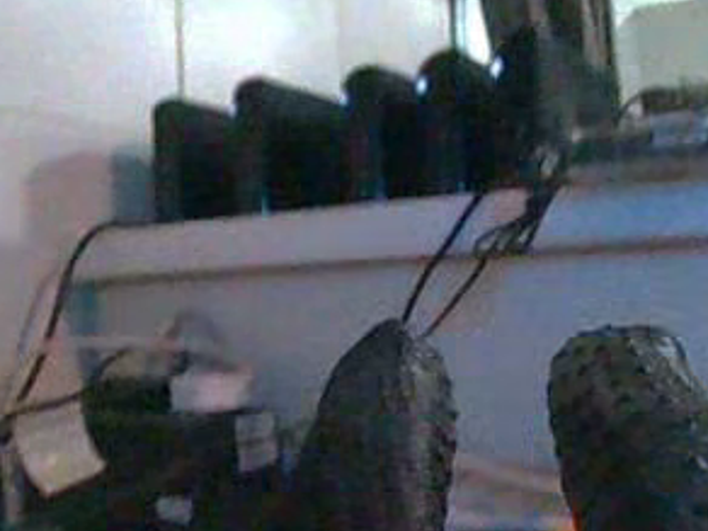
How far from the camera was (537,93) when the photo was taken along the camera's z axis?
24.09 inches

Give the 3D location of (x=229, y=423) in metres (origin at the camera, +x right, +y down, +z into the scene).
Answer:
(-0.078, 0.100, 0.603)

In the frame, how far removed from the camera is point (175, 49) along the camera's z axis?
0.90 m

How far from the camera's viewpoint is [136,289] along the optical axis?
0.76 meters

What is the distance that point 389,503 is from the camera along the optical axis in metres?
0.07

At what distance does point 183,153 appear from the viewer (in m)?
0.78

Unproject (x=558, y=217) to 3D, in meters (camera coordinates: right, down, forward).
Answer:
(0.115, -0.026, 0.547)

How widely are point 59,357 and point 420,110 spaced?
311mm

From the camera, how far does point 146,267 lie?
2.394 feet

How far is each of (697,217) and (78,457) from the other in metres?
0.38

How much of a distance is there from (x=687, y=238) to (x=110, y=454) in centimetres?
36.0

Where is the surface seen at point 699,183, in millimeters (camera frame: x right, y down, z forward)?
(182, -42, 503)

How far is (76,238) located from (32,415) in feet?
0.73

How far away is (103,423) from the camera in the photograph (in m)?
0.60

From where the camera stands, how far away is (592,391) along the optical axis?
0.09 m

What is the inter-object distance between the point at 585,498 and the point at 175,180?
0.72 m

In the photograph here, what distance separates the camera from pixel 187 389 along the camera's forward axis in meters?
0.62

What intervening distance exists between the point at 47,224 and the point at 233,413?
0.837 ft

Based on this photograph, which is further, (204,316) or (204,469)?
(204,316)

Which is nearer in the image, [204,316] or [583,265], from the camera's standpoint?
[583,265]
